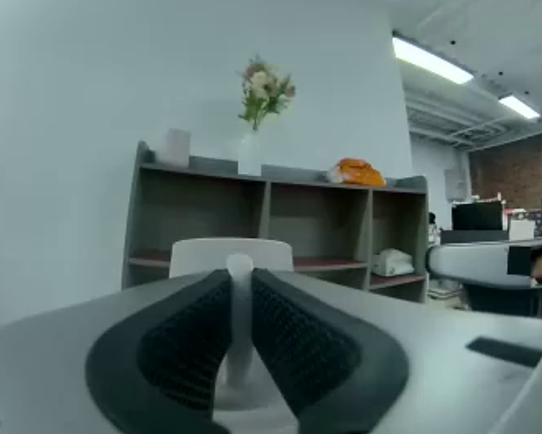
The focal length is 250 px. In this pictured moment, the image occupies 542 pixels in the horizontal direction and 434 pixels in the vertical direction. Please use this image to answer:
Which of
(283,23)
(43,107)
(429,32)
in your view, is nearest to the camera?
(43,107)

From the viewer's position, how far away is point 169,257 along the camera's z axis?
23.64 inches

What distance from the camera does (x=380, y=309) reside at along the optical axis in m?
0.08

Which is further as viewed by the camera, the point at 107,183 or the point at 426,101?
the point at 426,101

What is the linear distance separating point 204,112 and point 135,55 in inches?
12.13

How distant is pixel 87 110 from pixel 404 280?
1.10m

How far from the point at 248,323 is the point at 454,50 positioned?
349.8cm

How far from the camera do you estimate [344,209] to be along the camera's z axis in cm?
82.2

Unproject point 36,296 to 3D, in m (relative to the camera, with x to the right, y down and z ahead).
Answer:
(-0.639, 0.275, 0.546)

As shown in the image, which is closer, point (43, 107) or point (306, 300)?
point (306, 300)

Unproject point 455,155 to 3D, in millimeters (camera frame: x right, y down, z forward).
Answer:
(4496, -1213, 5244)

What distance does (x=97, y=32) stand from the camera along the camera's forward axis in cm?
54.5

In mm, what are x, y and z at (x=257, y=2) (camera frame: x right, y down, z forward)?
(-36, -820, 724)

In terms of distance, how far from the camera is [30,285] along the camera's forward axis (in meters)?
0.54

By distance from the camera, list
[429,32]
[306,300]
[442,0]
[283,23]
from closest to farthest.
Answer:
[306,300], [283,23], [442,0], [429,32]

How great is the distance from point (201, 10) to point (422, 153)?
213.78 inches

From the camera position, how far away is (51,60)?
504 millimetres

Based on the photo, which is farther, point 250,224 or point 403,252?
point 403,252

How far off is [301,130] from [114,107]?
0.60 m

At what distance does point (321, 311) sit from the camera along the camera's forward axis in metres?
0.08

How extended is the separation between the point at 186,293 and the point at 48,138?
0.78m

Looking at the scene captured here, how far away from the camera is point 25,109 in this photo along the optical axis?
0.50m

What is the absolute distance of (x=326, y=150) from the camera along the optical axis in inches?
32.23
